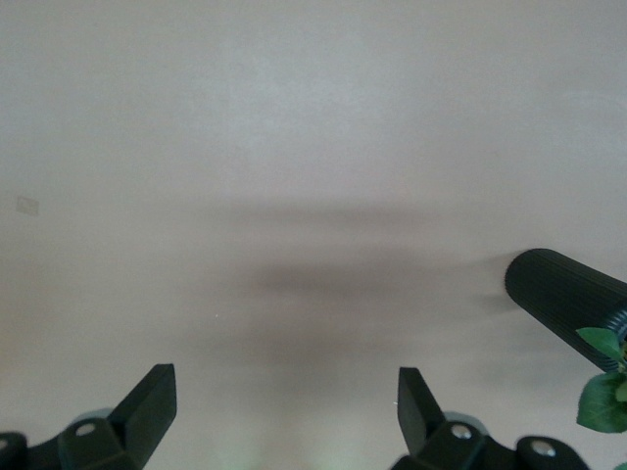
Looking through the camera, the surface at (138, 448) is about 12 cm away.
From the viewpoint of this photo, the black ribbed cylinder at (564, 293) is 45 cm away.
The 3D distance between the black ribbed cylinder at (564, 293) and the surface at (238, 450) comes to 55 cm.
The range from the camera to the surface at (238, 450) is 63 cm.
